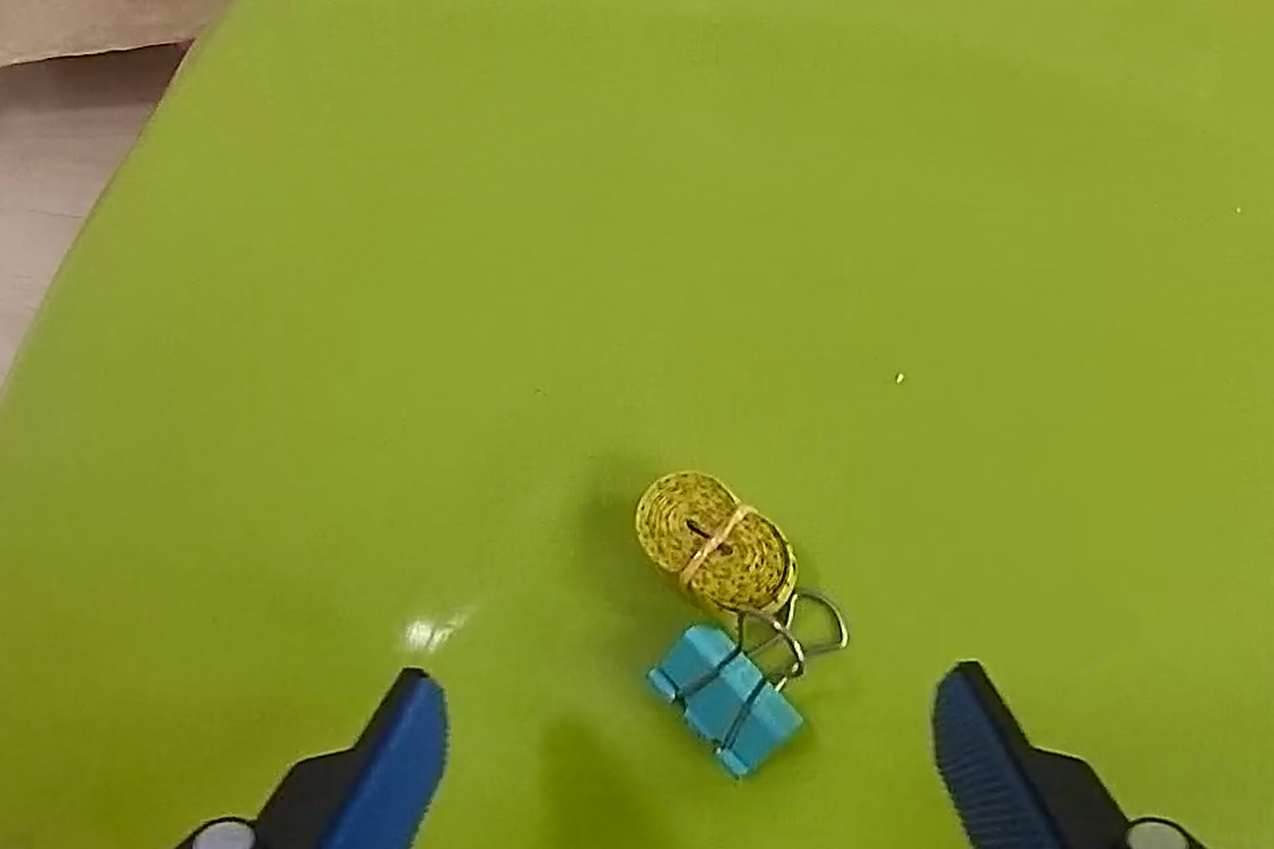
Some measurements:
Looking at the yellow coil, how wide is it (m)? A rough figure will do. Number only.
0.02
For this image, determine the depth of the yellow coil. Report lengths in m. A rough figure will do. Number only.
0.14
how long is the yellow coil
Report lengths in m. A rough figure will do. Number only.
0.03
